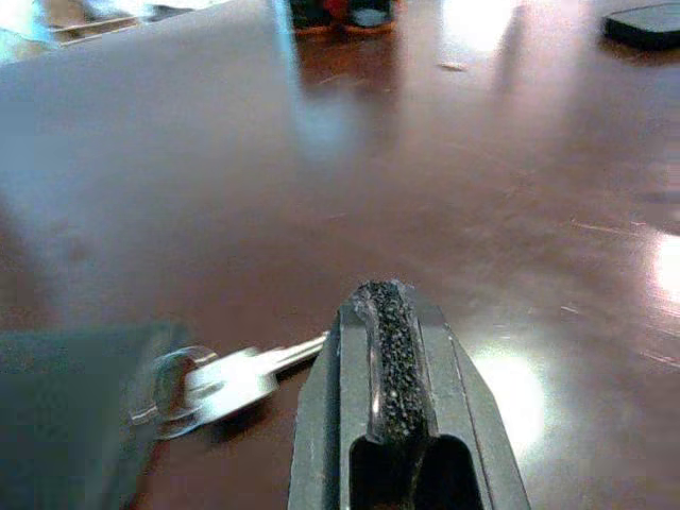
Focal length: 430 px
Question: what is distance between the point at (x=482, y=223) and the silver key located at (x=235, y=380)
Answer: About 11.9 centimetres apart.

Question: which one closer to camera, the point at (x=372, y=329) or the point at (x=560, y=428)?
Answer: The point at (x=372, y=329), I think.

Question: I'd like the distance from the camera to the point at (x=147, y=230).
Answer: Estimated at 20.7 centimetres.

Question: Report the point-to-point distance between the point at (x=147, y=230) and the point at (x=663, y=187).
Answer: 23.9 centimetres

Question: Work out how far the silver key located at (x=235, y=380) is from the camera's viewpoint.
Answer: The camera is 12.8 centimetres from the silver key located at (x=235, y=380).

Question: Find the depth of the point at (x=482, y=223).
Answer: Estimated at 18.4 centimetres.

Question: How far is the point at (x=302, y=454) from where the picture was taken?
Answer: Somewhere near 6.5 centimetres.

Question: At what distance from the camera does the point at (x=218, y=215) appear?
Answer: The point at (x=218, y=215) sits about 21.1 centimetres away.

